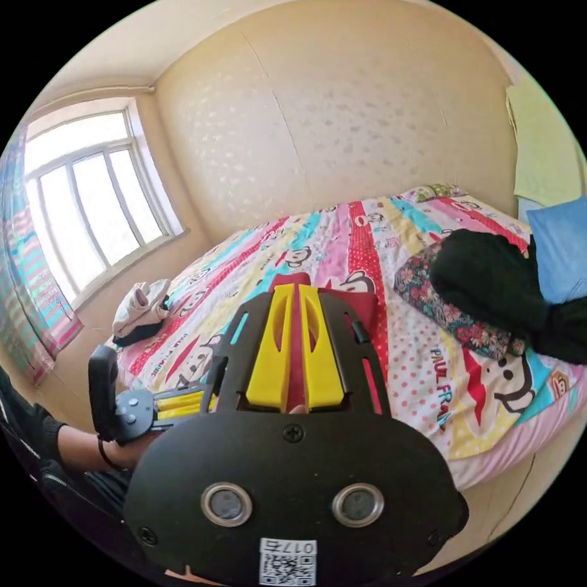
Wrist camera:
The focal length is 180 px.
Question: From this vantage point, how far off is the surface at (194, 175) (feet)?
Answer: 5.5 feet

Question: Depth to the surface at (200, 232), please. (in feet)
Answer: 6.6 feet

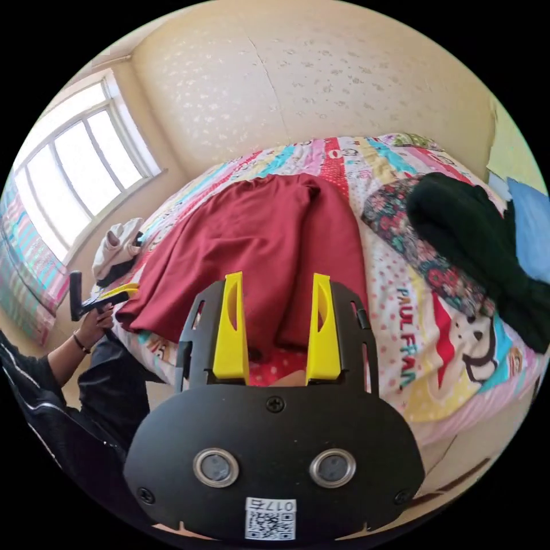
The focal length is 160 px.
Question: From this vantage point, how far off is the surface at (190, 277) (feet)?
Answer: 1.1 feet

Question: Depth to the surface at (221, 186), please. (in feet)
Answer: 2.6 feet

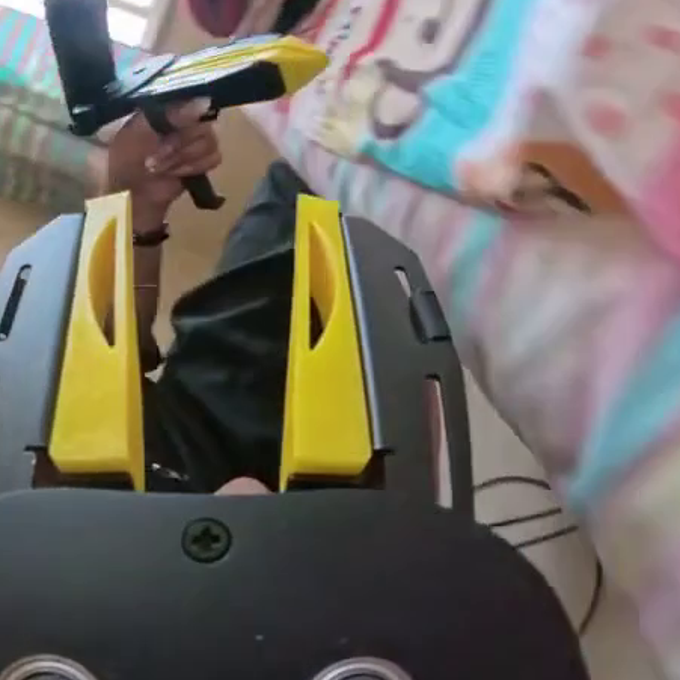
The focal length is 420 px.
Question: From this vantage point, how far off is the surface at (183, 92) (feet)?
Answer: 0.7 feet

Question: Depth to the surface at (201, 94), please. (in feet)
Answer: 0.7 feet

